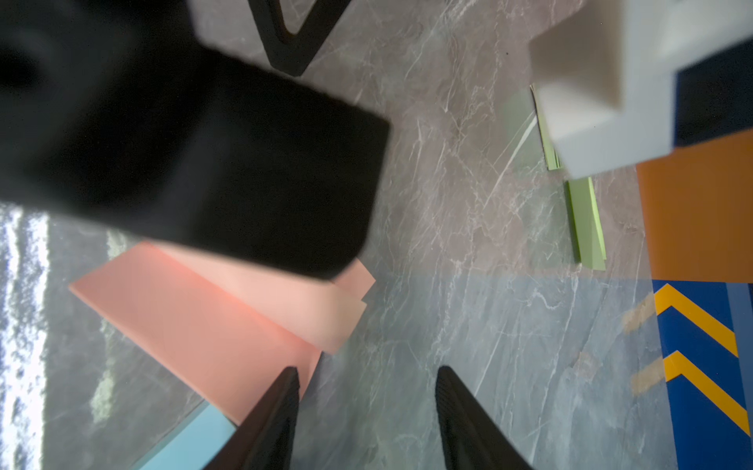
Query: Please estimate how far the green page located at (589, 234) lies ahead of the gripper tips along its pointing axis.
[1] 15.5 centimetres [2] 7.5 centimetres [3] 66.9 centimetres [4] 32.2 centimetres
Result: [1]
Query: how far left-right is the green page located at (589, 234) relative to the hand
[1] 20.2 centimetres right [2] 20.2 centimetres left
Result: [1]
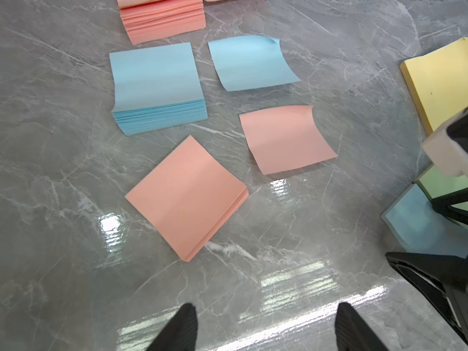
Query: Please estimate how far the pink page located at (286, 141) lies ahead of the gripper tips along its pointing axis.
[1] 24.8 centimetres [2] 35.5 centimetres [3] 50.7 centimetres [4] 17.4 centimetres
Result: [4]
Query: how far left-right is the blue page located at (250, 62) relative to the hand
(in cm)
Result: 1.8 centimetres left
